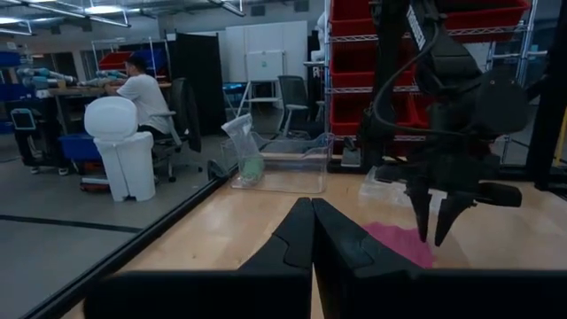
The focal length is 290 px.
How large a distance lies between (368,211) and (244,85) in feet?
15.729

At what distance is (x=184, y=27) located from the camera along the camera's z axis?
5183 millimetres

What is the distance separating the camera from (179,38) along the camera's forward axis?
4255 millimetres

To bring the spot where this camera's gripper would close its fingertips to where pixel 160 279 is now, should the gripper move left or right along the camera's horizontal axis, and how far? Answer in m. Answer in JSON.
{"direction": "left", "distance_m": 0.025}

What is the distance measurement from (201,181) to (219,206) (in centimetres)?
250.0

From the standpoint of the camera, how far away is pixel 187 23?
5167 mm

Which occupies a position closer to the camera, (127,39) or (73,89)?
(73,89)

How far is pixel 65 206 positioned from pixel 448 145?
3034mm

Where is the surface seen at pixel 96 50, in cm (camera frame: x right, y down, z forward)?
(-329.7, -193.5, 494.3)

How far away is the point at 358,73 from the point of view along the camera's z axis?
188.1 centimetres

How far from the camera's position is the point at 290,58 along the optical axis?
4.806 metres

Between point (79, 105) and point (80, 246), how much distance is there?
6.921 ft

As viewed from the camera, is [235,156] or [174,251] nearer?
[174,251]

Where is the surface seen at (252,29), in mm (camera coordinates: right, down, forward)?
(-545, -2220, 4794)

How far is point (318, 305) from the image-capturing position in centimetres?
32.5

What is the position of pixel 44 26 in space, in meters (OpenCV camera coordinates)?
(-4.071, -2.299, 4.804)

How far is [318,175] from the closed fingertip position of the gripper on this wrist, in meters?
0.629

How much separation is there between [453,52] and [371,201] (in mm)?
301

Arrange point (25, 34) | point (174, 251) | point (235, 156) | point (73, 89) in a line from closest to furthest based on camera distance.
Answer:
point (174, 251) → point (235, 156) → point (73, 89) → point (25, 34)

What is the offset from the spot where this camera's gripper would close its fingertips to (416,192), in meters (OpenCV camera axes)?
(0.177, 0.025, 0.297)

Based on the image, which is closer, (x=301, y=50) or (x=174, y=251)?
(x=174, y=251)

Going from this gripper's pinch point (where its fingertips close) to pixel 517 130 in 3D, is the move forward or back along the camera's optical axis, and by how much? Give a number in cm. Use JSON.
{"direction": "forward", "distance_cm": 21.0}

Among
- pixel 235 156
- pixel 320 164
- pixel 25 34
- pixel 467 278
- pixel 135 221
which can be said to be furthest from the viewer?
pixel 25 34

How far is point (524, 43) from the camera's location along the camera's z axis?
5.959ft

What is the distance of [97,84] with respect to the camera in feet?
10.120

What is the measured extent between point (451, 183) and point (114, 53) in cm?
541.4

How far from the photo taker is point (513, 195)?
37.0 centimetres
